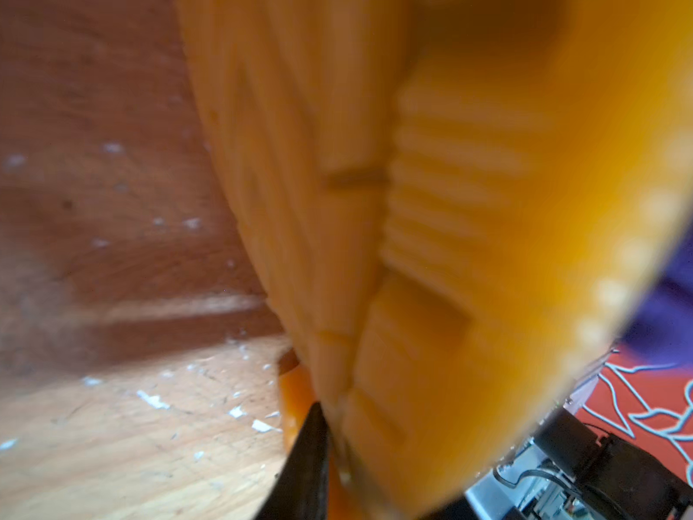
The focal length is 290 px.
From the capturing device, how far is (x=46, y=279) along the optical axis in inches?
2.89

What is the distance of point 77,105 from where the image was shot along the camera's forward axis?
0.063 m

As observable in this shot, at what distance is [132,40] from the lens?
0.063 metres

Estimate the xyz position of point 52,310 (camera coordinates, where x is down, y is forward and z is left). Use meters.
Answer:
(0.011, 0.077, 0.071)

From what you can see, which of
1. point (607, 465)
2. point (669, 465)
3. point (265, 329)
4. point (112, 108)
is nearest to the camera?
point (112, 108)

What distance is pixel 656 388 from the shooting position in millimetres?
508

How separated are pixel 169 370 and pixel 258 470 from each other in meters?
0.076

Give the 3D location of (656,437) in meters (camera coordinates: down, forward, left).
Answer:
(0.308, 0.505, -0.573)

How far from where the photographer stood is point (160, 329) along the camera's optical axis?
3.62 inches

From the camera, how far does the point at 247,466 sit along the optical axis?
13.7 cm

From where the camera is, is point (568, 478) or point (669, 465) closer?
point (568, 478)

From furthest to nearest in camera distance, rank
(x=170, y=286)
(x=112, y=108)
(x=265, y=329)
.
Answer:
1. (x=265, y=329)
2. (x=170, y=286)
3. (x=112, y=108)

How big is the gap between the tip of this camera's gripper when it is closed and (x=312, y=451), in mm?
34

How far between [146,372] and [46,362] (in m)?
0.022

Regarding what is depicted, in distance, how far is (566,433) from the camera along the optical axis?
36.1cm

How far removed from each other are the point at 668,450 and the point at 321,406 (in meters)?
0.774

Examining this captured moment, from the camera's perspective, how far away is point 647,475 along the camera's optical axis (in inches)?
12.47

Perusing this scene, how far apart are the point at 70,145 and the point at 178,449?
101 mm

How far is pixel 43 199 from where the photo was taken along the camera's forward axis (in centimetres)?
6.7

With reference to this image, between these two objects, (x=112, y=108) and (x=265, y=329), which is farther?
(x=265, y=329)

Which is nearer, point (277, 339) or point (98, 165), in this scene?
point (98, 165)

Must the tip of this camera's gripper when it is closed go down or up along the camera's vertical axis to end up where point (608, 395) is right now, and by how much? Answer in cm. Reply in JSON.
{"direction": "down", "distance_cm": 21.1}

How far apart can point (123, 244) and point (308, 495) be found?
7.0 centimetres

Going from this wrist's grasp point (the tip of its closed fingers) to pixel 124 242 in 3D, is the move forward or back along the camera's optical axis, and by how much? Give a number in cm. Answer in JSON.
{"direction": "back", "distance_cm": 1.9}

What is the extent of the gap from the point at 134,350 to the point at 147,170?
0.050 m

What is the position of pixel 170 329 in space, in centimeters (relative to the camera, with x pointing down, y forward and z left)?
(1.9, 9.3, 5.3)

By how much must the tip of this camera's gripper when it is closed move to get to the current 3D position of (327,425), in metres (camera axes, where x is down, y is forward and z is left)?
(-0.009, -0.022, 0.011)
